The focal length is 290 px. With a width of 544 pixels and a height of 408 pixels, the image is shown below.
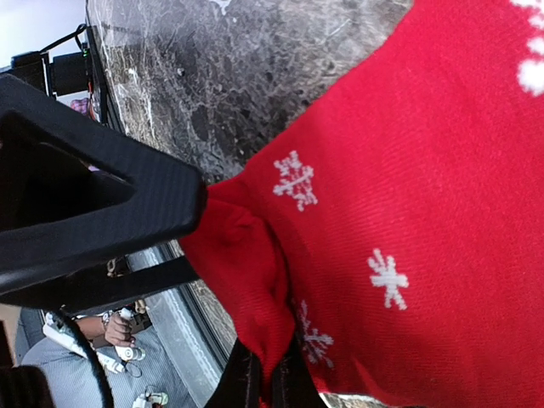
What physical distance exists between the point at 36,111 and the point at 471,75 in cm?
10.3

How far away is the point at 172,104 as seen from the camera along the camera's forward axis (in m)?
0.139

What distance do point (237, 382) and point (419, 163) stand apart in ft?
0.221

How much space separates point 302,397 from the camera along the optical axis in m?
0.061

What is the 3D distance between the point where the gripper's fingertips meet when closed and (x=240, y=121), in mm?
80

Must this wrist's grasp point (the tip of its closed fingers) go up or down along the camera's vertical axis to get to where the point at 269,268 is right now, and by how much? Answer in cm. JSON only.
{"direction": "up", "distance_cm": 3.4}

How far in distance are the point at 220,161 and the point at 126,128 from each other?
7.61 inches

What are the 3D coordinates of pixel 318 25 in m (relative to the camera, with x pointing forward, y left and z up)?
(0.058, -0.013, 0.041)

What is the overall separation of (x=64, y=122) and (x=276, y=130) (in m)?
0.061

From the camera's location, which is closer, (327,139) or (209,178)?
(327,139)

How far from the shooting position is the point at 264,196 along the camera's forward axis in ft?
0.278

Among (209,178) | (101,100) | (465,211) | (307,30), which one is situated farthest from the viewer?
(101,100)

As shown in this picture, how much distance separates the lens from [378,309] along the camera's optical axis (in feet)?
0.188

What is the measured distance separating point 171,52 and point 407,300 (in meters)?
0.141

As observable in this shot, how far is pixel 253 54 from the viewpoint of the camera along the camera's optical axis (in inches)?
3.11

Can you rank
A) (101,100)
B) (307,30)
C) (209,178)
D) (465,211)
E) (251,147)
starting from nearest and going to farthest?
(465,211), (307,30), (251,147), (209,178), (101,100)

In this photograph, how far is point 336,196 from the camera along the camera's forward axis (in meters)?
0.063

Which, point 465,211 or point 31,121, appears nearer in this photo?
point 465,211

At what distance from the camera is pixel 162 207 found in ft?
0.202

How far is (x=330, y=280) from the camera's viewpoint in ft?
0.226

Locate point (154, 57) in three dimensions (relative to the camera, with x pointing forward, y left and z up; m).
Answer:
(0.147, 0.064, 0.085)

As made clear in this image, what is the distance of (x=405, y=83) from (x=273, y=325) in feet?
0.205

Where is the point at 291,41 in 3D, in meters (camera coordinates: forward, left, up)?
(0.066, -0.007, 0.041)

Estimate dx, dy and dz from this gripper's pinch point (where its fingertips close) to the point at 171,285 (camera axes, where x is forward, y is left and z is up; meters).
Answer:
(0.002, 0.033, 0.024)

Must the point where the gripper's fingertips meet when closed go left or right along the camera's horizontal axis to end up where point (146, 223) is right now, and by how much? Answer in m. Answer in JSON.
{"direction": "left", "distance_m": 0.026}

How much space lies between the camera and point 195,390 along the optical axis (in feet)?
1.404

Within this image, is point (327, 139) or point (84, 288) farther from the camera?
point (84, 288)
